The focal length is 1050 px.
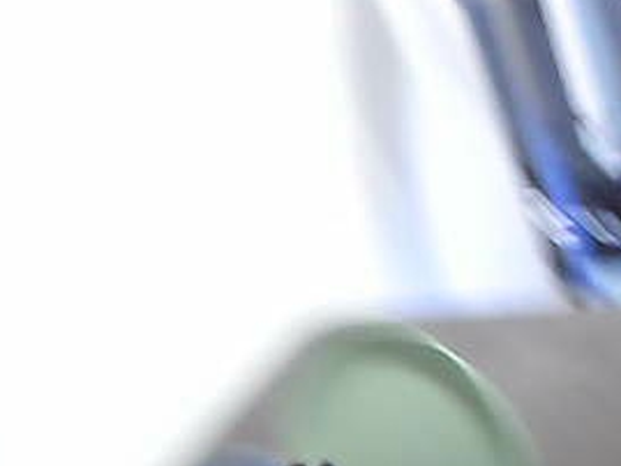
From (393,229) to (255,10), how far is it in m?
0.368

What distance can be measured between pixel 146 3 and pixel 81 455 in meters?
0.452

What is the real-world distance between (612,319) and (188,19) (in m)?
0.532

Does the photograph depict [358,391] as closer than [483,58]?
Yes

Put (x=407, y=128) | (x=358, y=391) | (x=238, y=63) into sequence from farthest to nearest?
(x=407, y=128) > (x=238, y=63) > (x=358, y=391)

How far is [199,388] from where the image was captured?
108.5 cm

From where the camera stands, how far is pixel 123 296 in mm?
1010

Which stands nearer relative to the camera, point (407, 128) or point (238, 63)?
point (238, 63)

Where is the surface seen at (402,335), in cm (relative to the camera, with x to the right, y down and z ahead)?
(6.5, 7.3, 73.4)

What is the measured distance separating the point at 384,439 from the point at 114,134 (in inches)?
17.06

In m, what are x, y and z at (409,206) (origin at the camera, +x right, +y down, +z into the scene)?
(0.138, -0.037, 1.458)

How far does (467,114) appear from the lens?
1619 mm

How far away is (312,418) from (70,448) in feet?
0.925

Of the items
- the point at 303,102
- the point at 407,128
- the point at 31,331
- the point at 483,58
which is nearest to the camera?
the point at 31,331

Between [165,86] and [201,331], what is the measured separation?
0.256 meters

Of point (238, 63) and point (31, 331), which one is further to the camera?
point (238, 63)

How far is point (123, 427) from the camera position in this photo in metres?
0.995

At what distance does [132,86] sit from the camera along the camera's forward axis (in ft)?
3.420

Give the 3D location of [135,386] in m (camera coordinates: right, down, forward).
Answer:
(-0.170, 0.149, 1.011)

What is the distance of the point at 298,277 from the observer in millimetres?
1241

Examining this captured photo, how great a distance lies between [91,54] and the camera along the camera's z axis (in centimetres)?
100.1

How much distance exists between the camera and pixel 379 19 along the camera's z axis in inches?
56.39

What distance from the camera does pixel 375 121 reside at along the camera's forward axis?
140.3 cm
